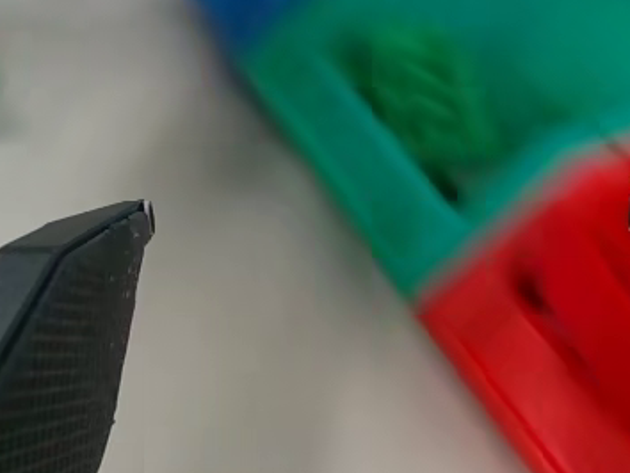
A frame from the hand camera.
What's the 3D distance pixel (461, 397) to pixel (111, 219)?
Approximately 16.8 cm
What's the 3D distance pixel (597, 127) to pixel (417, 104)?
Approximately 6.8 cm
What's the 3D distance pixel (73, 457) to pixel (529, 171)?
Approximately 17.0 cm
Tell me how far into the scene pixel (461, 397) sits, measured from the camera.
Approximately 23.3 cm
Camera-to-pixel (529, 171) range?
Approximately 21.4 cm
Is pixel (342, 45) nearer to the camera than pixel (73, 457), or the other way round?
Pixel (73, 457)
